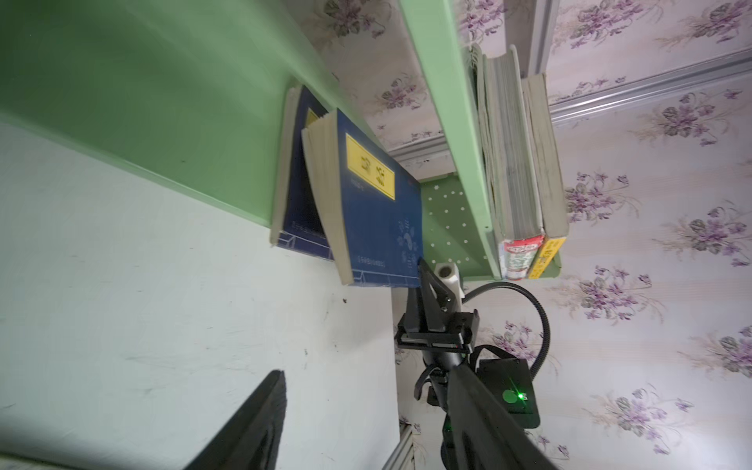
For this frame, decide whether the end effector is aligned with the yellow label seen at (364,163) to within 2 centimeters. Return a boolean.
False
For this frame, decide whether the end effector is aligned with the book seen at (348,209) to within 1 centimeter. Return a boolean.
False
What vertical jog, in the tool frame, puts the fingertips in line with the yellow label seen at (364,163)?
Up: 31 millimeters.
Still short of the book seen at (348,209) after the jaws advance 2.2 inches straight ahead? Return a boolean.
True
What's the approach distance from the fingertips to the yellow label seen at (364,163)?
~180 millimeters.
